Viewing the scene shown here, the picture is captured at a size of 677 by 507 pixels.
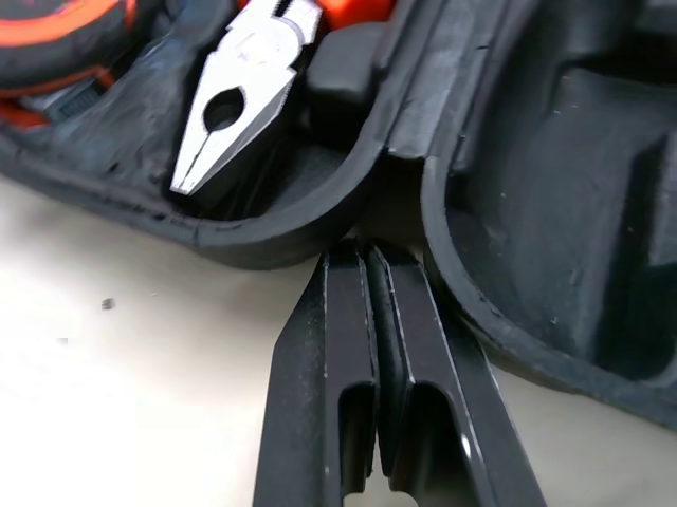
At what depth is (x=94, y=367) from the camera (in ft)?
0.33

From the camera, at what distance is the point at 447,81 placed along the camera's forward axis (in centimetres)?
7.6

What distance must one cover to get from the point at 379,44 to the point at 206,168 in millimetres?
41

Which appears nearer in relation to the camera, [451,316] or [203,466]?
[451,316]

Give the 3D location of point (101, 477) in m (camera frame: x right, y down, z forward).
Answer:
(-0.053, 0.050, 0.091)

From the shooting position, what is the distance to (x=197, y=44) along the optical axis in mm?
95

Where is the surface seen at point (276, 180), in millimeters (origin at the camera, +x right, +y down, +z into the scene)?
(-14, -16, 95)

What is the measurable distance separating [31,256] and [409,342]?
0.349 feet

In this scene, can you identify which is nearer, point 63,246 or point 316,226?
point 316,226

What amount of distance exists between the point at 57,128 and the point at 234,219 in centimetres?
4.7

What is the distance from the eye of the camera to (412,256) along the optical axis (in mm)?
80

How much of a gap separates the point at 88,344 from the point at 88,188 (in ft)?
0.14

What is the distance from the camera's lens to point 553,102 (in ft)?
0.33

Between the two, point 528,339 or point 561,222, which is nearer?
point 528,339

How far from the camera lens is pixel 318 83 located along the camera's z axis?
0.279ft

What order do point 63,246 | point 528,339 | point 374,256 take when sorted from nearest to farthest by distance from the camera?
point 528,339, point 374,256, point 63,246

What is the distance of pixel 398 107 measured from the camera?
75 millimetres

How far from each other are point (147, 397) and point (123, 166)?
5.2 centimetres

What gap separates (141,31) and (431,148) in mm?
78

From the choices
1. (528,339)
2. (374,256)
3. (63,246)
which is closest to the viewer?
(528,339)

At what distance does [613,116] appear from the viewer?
100 millimetres

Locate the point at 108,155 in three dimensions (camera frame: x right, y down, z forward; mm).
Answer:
(-49, -20, 88)

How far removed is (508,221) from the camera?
88 mm
